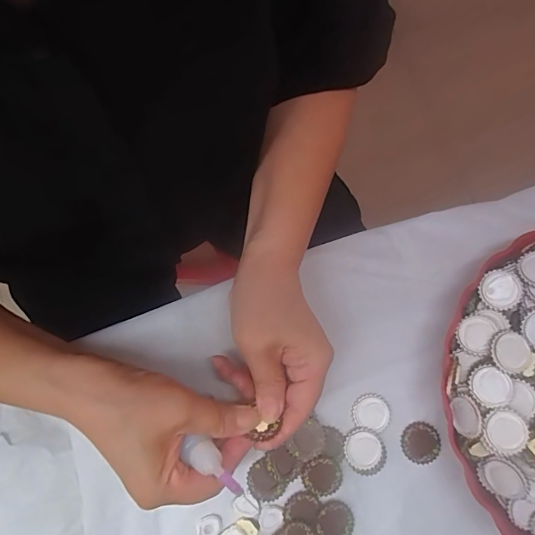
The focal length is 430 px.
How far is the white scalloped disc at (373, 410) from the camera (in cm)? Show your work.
Edge pixels: (351, 412), (390, 412)
Actual size: about 2.9 cm
Size in pixels = 390 - 351 = 39 px
Distance = focal length * actual size / size in pixels = 430 * 2.9 / 39 = 32.0 cm
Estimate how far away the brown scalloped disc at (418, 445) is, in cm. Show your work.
Edge pixels: (420, 421), (420, 464)
Actual size: about 3.2 cm
Size in pixels = 464 - 421 = 43 px
Distance = focal length * actual size / size in pixels = 430 * 3.2 / 43 = 32.0 cm
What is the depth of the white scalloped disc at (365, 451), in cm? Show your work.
Edge pixels: (364, 427), (365, 475)
Actual size: about 3.5 cm
Size in pixels = sqrt((365 - 364)^2 + (475 - 427)^2) = 48 px
Distance = focal length * actual size / size in pixels = 430 * 3.5 / 48 = 31.4 cm
